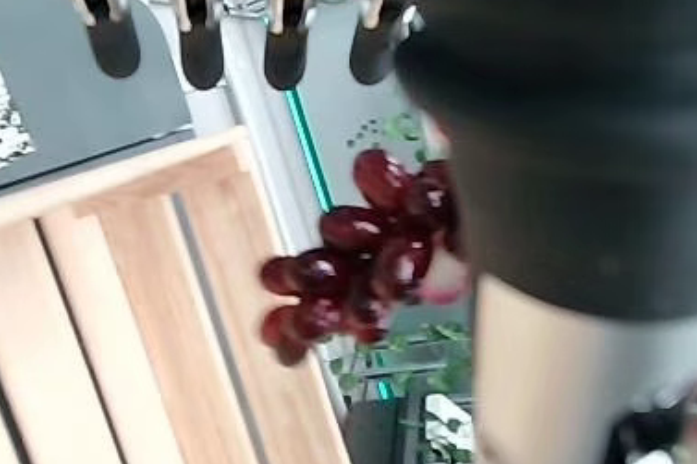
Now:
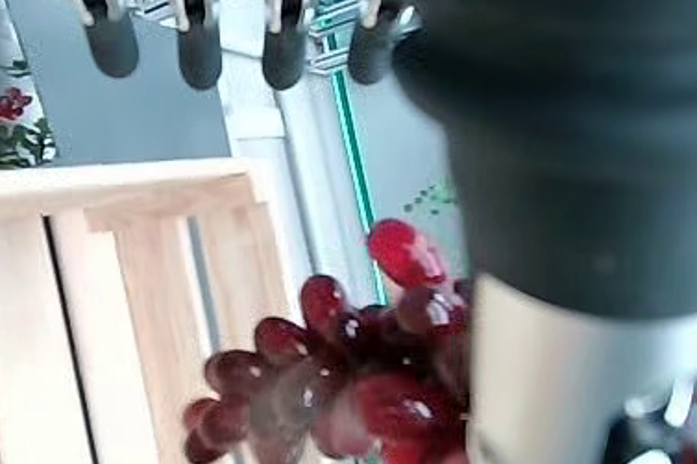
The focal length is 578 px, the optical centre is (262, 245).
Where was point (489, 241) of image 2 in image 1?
on the gripper
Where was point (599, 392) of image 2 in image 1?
on the gripper
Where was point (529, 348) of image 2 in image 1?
on the gripper
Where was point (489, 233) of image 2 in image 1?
on the gripper
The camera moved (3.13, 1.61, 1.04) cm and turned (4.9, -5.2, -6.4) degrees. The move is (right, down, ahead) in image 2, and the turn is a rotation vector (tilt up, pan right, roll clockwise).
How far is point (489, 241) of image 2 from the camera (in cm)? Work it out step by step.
Match in image 1: it moves with the camera, so can't triangulate
Depth ~ 7.0 cm
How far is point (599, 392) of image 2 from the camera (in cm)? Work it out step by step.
Match in image 1: it moves with the camera, so can't triangulate
Depth ~ 7.2 cm
